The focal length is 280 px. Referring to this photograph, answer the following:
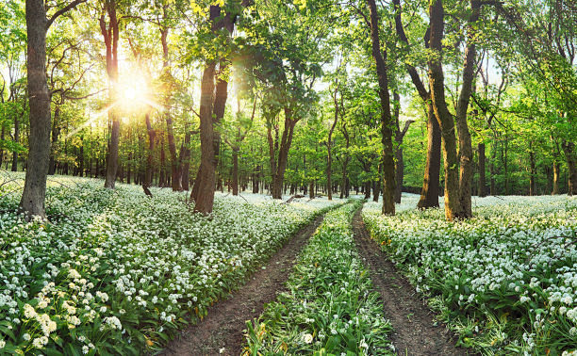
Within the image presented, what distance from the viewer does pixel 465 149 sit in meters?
12.1

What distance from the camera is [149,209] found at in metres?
11.8

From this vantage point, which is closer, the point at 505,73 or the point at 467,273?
the point at 467,273

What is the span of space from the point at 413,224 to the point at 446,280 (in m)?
5.35

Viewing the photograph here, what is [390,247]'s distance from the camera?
370 inches

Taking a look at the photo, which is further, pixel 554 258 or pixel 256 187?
pixel 256 187

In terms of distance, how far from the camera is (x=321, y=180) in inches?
1852

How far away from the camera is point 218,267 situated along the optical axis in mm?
6992

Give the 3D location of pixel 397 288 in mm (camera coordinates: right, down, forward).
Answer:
(2554, 2599, 6680)

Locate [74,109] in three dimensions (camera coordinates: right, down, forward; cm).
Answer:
(-2424, -773, 3219)

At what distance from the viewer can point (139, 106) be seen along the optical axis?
24172 millimetres

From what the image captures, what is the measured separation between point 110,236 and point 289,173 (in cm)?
3732

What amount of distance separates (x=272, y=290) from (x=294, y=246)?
452 centimetres

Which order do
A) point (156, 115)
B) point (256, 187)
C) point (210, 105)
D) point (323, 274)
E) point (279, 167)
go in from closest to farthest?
point (323, 274), point (210, 105), point (279, 167), point (156, 115), point (256, 187)

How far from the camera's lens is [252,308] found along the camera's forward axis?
583cm

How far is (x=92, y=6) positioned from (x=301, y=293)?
2053 cm

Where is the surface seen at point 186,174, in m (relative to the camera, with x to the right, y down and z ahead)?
(-9.41, -0.30, 26.19)

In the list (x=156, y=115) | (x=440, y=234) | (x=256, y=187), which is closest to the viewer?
(x=440, y=234)

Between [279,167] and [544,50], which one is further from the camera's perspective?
[279,167]

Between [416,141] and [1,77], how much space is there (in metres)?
52.8

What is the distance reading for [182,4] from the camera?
42.3 feet

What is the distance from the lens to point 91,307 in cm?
399

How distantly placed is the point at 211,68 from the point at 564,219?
13171 mm
